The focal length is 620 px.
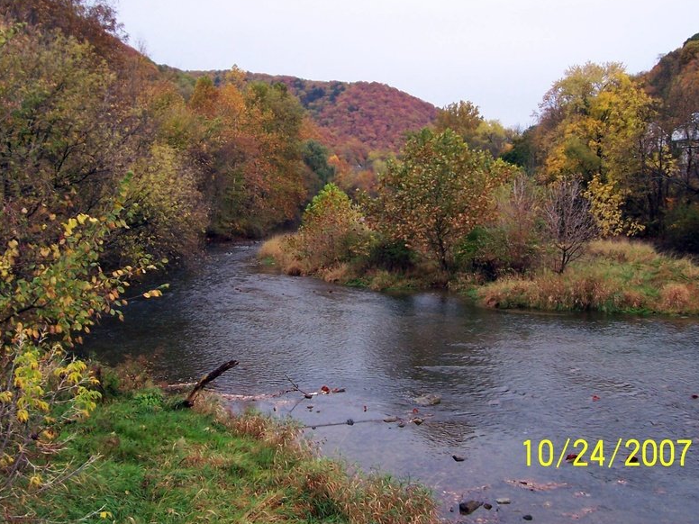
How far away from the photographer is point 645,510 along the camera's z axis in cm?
792

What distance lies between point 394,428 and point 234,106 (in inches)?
1583

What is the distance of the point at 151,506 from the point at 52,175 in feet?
25.7

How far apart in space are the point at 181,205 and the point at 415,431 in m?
11.7

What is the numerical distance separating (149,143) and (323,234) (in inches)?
458

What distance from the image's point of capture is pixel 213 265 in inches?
1259

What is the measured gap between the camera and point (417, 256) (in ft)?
88.0

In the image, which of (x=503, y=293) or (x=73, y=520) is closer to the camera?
(x=73, y=520)

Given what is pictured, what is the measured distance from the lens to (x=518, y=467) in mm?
9155

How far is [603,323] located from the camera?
726 inches

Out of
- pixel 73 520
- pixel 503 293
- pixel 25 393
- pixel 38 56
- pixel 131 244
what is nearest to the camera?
pixel 25 393

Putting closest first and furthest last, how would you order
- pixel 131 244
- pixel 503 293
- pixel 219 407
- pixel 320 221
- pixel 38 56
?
pixel 219 407 → pixel 38 56 → pixel 131 244 → pixel 503 293 → pixel 320 221

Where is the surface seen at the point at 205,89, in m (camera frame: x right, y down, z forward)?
(-11.21, -13.44, 47.68)

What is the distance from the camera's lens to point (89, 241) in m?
6.22

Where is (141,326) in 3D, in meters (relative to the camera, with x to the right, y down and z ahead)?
(-6.15, 1.91, 18.04)

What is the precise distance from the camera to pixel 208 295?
2323 centimetres

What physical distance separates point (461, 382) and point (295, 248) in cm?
1901

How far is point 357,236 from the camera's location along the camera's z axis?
28602 millimetres

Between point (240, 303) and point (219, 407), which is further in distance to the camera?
point (240, 303)

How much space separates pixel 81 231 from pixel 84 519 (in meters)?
2.97

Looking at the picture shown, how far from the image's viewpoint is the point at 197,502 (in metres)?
6.68

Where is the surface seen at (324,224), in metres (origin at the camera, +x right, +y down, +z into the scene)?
(-1.19, -1.79, 29.46)

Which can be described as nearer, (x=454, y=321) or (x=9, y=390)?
(x=9, y=390)
